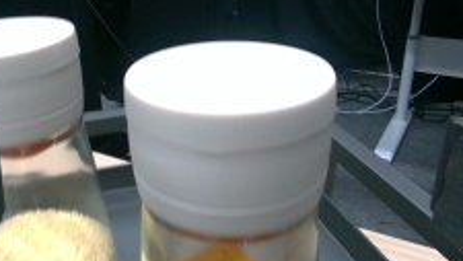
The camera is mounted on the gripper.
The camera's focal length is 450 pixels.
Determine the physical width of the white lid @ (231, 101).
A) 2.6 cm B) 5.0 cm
B
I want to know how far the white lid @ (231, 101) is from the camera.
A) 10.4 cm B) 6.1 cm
A
